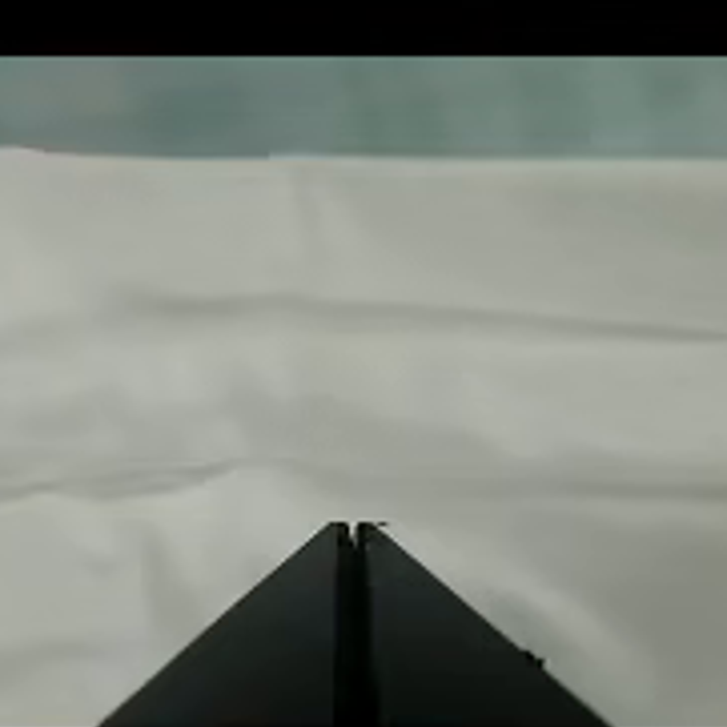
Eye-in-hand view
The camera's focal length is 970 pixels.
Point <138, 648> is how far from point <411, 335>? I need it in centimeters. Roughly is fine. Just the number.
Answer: 14
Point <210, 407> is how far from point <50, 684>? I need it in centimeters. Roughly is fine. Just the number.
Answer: 9
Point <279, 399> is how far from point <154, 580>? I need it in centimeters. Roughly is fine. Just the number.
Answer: 7
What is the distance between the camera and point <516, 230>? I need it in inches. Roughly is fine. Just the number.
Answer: 14
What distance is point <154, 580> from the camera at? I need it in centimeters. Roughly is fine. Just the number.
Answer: 28
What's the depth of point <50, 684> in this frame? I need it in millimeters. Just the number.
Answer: 265
